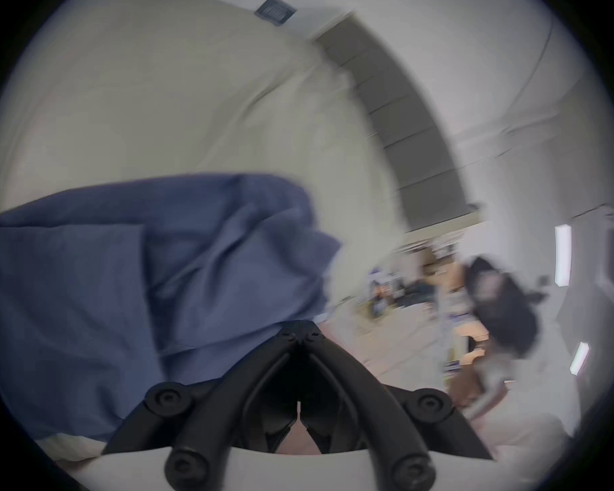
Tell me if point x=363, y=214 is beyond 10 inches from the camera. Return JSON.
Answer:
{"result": true}
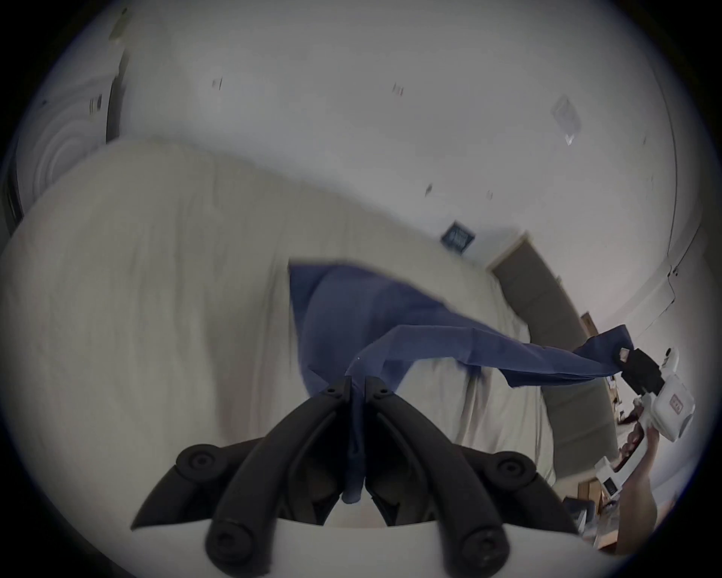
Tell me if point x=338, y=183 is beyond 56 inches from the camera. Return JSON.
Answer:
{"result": false}
